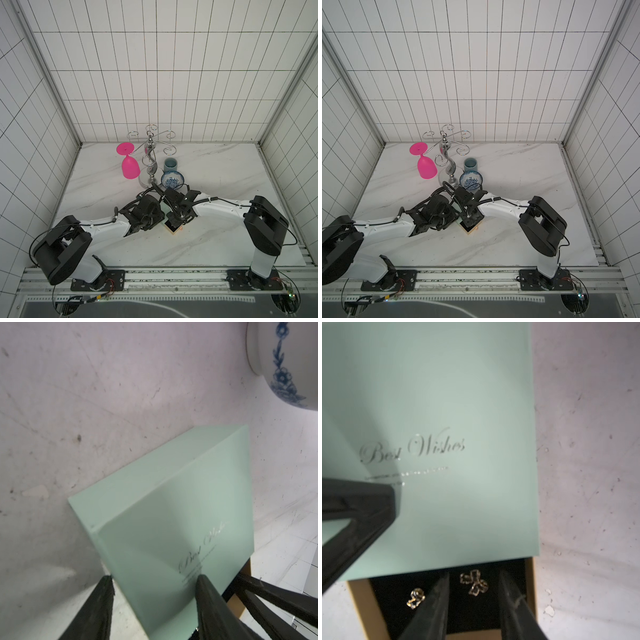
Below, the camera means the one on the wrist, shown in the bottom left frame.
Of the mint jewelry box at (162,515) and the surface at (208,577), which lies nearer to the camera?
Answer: mint jewelry box at (162,515)
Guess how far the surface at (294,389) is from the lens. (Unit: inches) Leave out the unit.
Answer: 4.6
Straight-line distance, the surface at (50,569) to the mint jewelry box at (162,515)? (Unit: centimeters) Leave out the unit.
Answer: 6.0
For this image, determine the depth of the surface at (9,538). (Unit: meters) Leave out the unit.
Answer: 0.067
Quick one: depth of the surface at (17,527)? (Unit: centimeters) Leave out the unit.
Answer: 6.8
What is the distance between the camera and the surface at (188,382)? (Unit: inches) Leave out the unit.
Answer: 4.3
